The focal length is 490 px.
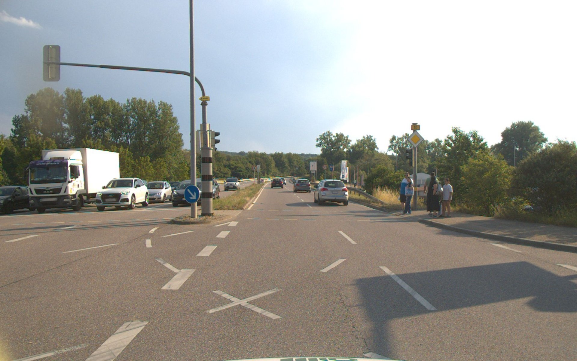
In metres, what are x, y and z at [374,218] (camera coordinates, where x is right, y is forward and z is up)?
(3.20, 19.15, -1.54)

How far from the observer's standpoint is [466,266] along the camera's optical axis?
865 cm

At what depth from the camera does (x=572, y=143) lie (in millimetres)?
17975

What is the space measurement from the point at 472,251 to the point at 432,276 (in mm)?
3046

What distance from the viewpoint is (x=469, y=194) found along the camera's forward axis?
21.5m

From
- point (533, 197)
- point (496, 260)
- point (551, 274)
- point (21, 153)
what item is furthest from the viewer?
point (21, 153)

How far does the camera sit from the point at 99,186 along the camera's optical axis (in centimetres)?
3020

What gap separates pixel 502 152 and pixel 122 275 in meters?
17.4

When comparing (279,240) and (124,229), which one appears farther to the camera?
(124,229)

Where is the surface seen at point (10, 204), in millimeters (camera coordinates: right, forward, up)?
(-15454, 26508, -1405)

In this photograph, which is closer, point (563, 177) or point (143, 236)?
point (143, 236)

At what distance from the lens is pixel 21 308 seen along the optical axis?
18.4 feet

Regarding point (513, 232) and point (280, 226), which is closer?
point (513, 232)

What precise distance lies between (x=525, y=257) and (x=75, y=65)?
1666cm

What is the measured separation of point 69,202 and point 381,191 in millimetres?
23380

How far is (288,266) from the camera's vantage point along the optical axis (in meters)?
8.55

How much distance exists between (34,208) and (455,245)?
22.8 meters

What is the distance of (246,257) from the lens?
9.50 meters

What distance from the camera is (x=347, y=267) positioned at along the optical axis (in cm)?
845

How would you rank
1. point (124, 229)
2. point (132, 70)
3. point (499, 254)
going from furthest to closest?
point (132, 70)
point (124, 229)
point (499, 254)

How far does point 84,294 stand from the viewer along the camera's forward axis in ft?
20.8

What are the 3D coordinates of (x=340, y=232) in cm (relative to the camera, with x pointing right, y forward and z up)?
(136, 1389, -151)

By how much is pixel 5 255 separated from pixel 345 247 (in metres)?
7.14
